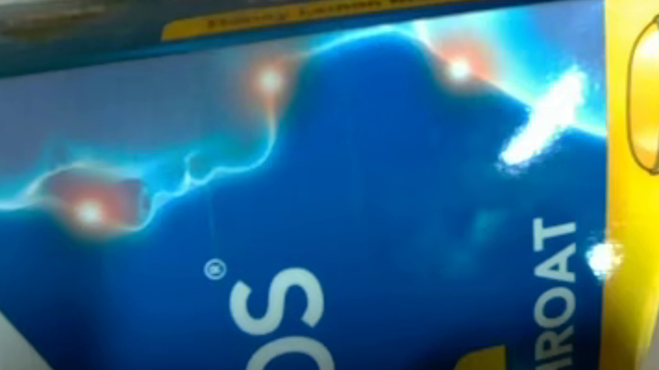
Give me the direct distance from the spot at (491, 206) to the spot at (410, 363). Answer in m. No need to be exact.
About 0.02 m apart.

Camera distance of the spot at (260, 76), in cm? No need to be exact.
I'd say 5 cm.

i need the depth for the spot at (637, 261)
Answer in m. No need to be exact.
About 0.06 m.

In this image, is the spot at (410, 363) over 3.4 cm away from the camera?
Yes.

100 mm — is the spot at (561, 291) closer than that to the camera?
Yes.

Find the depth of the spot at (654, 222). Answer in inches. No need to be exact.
Somewhere near 2 in.

